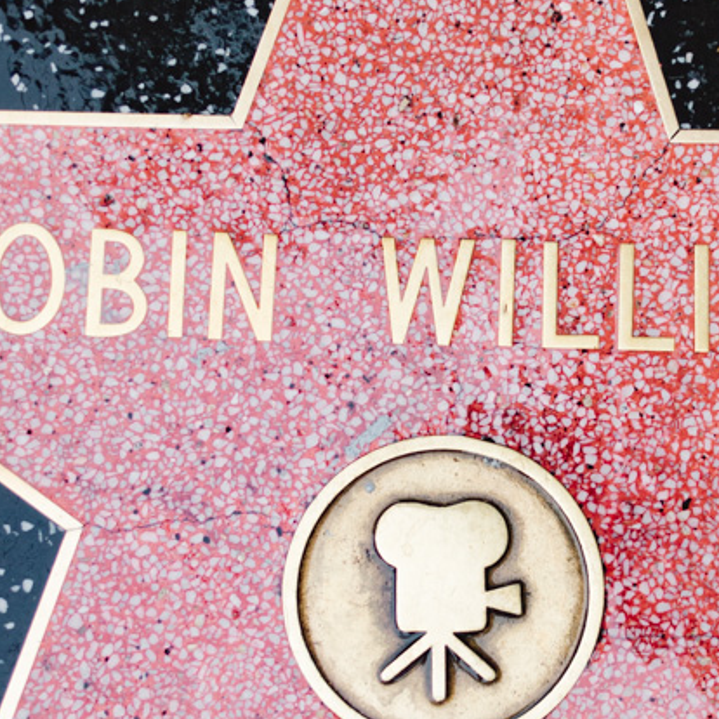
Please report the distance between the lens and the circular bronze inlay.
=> Around 31.7 inches.
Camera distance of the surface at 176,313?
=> Around 32.2 inches.
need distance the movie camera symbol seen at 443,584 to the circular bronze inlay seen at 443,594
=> Around 0.2 inches.
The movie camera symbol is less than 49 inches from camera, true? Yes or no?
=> Yes.
